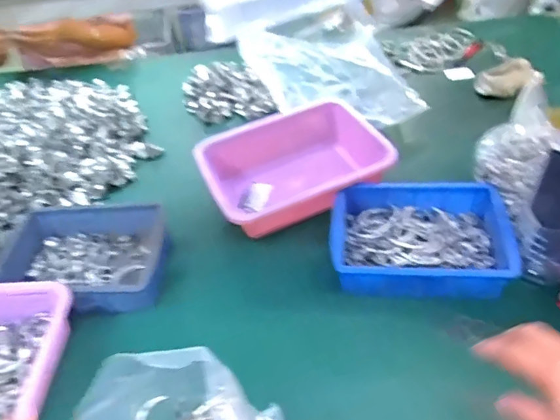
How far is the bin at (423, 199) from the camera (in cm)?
72.7
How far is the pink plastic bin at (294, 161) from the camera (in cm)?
84.2
